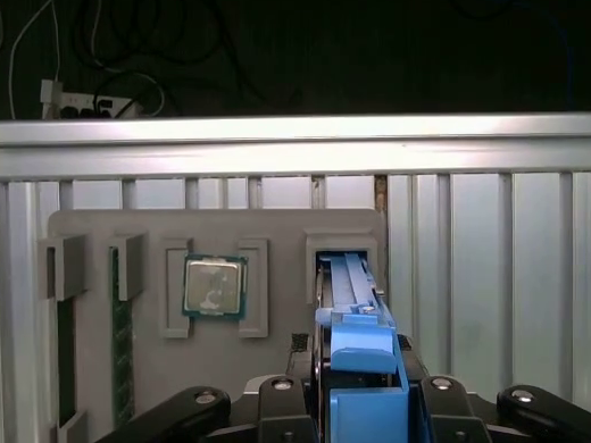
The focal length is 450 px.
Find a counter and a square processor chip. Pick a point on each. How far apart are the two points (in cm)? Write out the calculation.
Counter: pixel (535, 275), depth ~ 28.8 cm
Square processor chip: pixel (213, 285), depth ~ 26.3 cm
Difference across the image ~ 20.1 cm
Depth difference = 28.8 - 26.3 = 2.5 cm
Straight-line distance = sqrt(difference across the image**2 + depth difference**2) = sqrt(20.1**2 + 2.5**2) = 20.3 cm
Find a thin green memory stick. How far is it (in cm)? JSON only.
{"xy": [116, 333], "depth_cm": 25.5}
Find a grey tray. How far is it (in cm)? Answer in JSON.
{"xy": [285, 225], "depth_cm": 27.6}
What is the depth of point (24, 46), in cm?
109.4
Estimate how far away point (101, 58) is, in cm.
109.3
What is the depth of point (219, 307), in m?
0.264
